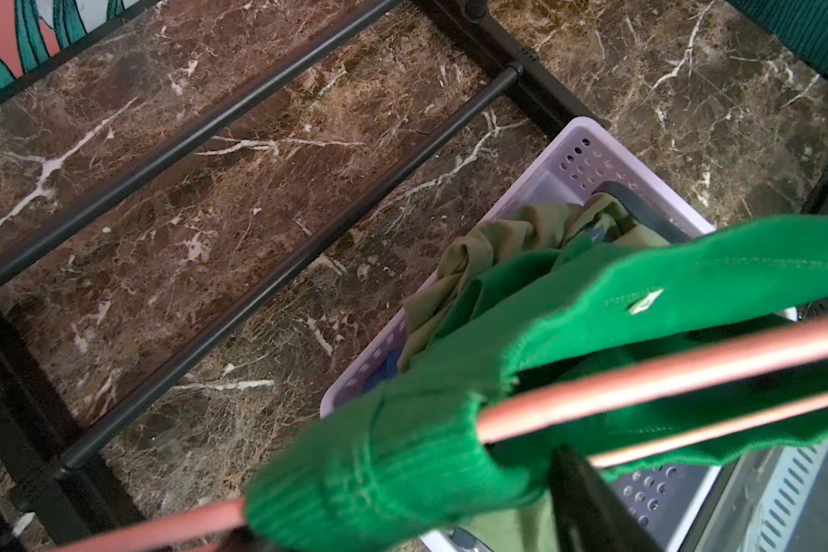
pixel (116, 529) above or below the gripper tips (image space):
below
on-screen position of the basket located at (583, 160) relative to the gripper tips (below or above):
above
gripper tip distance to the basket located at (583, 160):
355mm
